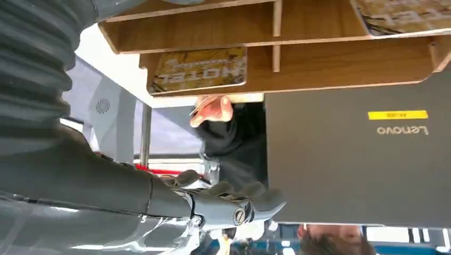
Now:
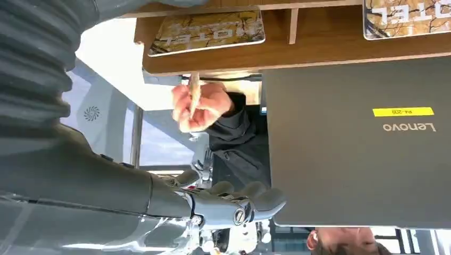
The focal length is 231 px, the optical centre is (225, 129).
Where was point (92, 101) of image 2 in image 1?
[103, 93]
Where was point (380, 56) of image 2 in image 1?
[355, 83]
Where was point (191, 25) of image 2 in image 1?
[186, 61]
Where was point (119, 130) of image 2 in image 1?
[129, 122]
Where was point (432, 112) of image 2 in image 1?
[426, 115]
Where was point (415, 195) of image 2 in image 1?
[403, 196]
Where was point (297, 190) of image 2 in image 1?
[292, 190]
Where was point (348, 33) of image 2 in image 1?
[328, 61]
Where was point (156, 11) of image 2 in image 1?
[156, 48]
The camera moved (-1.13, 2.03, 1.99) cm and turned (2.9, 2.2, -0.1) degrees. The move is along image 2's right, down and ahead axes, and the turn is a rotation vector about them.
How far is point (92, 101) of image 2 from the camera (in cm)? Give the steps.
In image 1: (103, 93)
Lens distortion: small
Corrected for the turn = (103, 93) rotated by (-2.9, -2.2, 0.1) degrees = (92, 104)
Parallax in y = 104 - 101 = 3 px, too small to triangulate
Depth by eye ≈ 133.4 cm
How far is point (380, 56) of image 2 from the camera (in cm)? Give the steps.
In image 1: (355, 83)
Lens distortion: small
Corrected for the turn = (355, 83) rotated by (-2.9, -2.2, 0.1) degrees = (343, 96)
Parallax in y = 96 - 56 = 40 px
Pixels from centre = 96 - 129 = -33 px
Depth = (focal length × move down - pixels from centre × move ahead) / parallax = (231 × 2.03 - (-33) × 1.99) / 40 = (468.93 - (-65.67)) / 40 = 534.6 / 40 = 13.4 cm
